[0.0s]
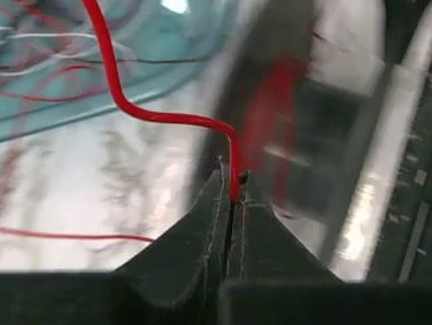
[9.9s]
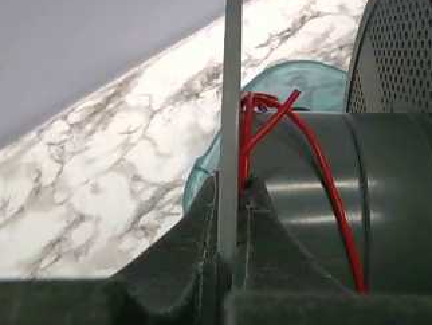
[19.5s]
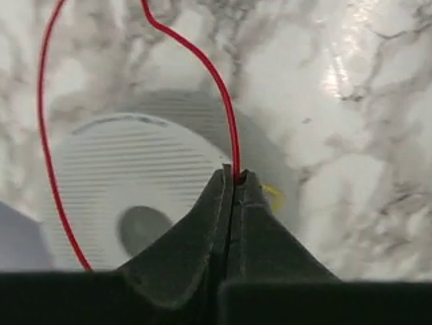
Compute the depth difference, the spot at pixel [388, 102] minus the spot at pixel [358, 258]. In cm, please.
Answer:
About -5.6 centimeters.
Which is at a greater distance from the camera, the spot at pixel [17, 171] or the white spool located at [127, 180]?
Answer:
The spot at pixel [17, 171].
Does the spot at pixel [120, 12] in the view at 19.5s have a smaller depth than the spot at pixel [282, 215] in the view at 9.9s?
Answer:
No.
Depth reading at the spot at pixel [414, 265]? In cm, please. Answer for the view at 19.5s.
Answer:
About 40.1 centimeters.
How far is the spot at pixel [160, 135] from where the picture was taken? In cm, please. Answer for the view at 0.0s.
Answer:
About 42.5 centimeters.
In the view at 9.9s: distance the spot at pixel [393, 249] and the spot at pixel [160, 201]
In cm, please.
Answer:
About 55.4 centimeters.
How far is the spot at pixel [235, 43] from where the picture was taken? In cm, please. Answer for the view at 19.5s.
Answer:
About 39.1 centimeters.
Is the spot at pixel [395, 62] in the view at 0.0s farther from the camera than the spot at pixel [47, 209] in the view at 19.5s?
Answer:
No.
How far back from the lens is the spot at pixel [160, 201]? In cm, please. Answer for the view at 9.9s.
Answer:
About 69.4 centimeters.
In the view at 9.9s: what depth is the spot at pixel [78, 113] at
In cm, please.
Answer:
About 78.7 centimeters.
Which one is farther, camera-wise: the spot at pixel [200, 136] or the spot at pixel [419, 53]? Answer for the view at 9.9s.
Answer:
The spot at pixel [200, 136].
